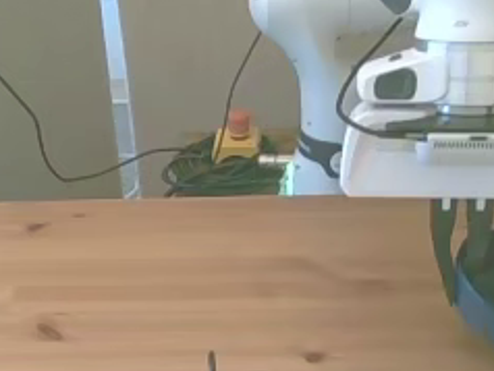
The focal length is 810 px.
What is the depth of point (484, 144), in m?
0.630
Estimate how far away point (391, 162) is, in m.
0.645
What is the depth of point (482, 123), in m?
0.610
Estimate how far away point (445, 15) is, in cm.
58.3
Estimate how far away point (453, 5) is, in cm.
57.6
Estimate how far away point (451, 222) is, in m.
0.662
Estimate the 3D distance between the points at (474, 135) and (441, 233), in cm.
8.5
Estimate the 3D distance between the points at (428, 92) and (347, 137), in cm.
7.1
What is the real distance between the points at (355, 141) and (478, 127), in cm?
9.2
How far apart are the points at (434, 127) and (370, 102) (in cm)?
5.6
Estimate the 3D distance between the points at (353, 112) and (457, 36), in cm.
9.7
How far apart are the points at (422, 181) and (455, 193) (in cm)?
2.8
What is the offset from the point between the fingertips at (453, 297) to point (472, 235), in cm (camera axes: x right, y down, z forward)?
0.5, -5.2, -3.5
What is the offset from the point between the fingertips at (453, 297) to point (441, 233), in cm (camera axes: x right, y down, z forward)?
-1.9, -5.4, -3.1
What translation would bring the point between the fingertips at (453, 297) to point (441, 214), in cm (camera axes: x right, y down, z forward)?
-2.1, -6.9, -3.7
